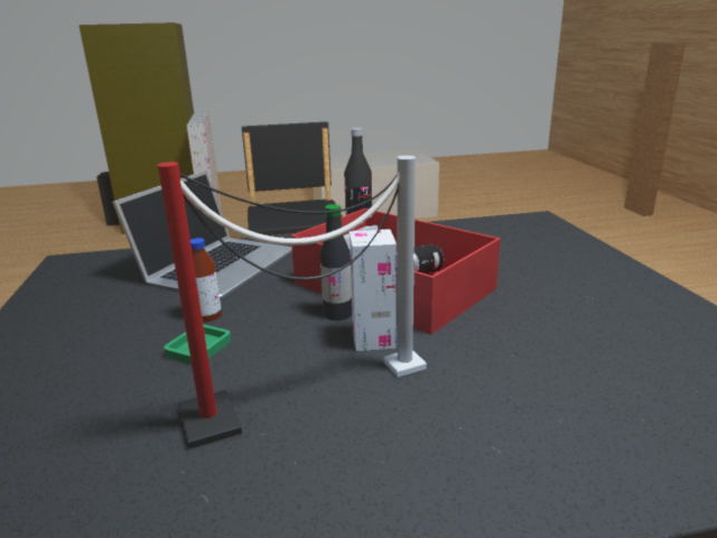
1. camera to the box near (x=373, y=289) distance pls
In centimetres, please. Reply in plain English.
Looking through the camera, the box near (x=373, y=289) is about 96.2 centimeters away.
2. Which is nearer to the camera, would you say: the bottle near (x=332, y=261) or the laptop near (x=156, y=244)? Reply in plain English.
Comparing the bottle near (x=332, y=261) and the laptop near (x=156, y=244), the smaller distance from the camera belongs to the bottle.
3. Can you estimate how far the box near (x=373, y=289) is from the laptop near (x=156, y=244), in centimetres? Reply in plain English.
The direct distance between the laptop near (x=156, y=244) and the box near (x=373, y=289) works out to 63.9 centimeters.
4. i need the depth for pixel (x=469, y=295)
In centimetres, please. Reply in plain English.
The camera sees pixel (x=469, y=295) at a depth of 114.2 centimeters.
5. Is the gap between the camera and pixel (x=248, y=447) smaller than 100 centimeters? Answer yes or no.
yes
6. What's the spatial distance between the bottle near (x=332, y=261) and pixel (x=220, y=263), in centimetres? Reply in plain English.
distance from the bottle near (x=332, y=261) to pixel (x=220, y=263) is roughly 43.1 centimeters
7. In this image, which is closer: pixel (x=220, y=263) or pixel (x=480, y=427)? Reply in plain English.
Between pixel (x=220, y=263) and pixel (x=480, y=427), the one closer to the camera is pixel (x=480, y=427).
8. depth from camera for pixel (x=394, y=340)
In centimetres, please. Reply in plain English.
From the viewpoint of this photo, pixel (x=394, y=340) is 100.6 centimeters away.
